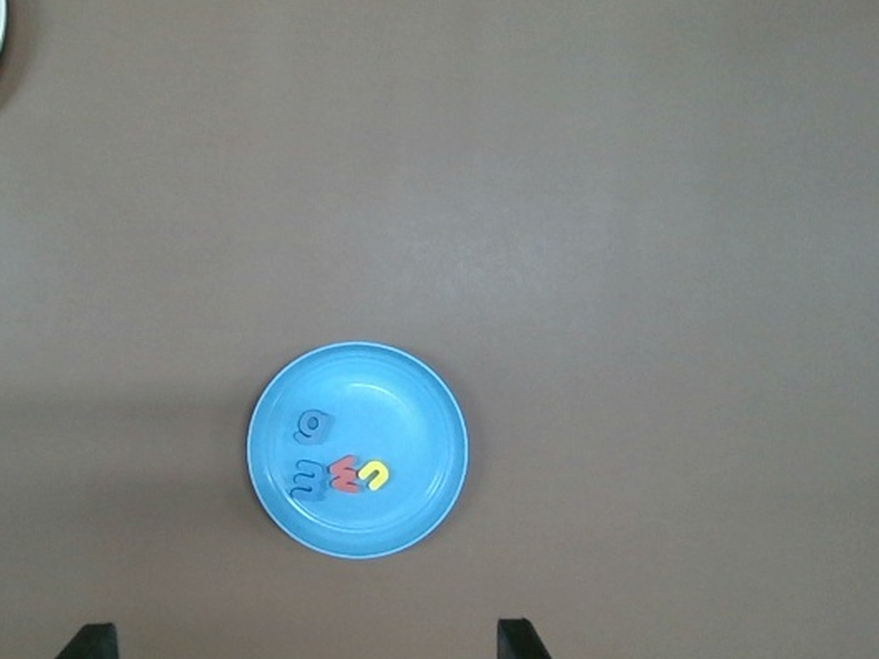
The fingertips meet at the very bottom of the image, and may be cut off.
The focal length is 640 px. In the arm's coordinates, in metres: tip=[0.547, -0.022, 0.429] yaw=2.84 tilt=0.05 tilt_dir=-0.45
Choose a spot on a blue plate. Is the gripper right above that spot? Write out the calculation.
Blue plate: at (357, 430)
Where the gripper would land: (357, 410)
Gap right in the picture ≈ -0.001 m
Gap up in the picture ≈ -0.018 m
Picture right, in the arm's axes = (cos(yaw), sin(yaw)) = (cos(2.84), sin(2.84)) = (-0.955, 0.297)
Picture up, in the arm's axes = (-sin(yaw), cos(yaw)) = (-0.297, -0.955)
Move = gap right × picture right + gap up × picture up = -0.001 × (-0.955, 0.297) + (-0.018) × (-0.297, -0.955) = (0.006, 0.017) m
Goal = tip + move = (0.547, -0.022) + (0.006, 0.017) = (0.553, -0.005) m
Length of the move = √(0.006² + 0.017²) = 0.018 m
Lined up (within 0.02 m)? 0.018 < 0.02, so yes
